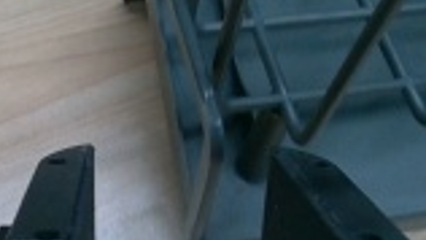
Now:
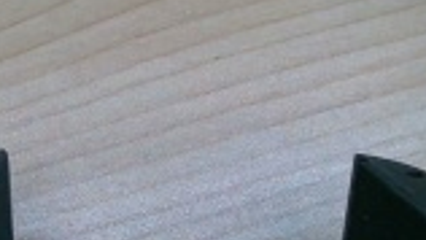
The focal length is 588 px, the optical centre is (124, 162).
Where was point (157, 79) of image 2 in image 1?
out of view
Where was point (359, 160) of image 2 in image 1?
on the gripper
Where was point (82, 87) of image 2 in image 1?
out of view
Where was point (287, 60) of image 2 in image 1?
out of view
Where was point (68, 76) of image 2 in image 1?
out of view
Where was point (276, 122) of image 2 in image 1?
out of view
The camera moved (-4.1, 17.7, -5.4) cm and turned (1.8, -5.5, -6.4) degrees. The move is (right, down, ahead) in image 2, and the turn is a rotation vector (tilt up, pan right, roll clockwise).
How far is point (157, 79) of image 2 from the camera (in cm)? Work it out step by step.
Same point in image 1: out of view, so can't triangulate
Estimated depth ≈ 13.1 cm
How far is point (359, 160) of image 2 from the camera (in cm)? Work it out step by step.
Same point in image 1: it moves with the camera, so can't triangulate
Estimated depth ≈ 9.0 cm
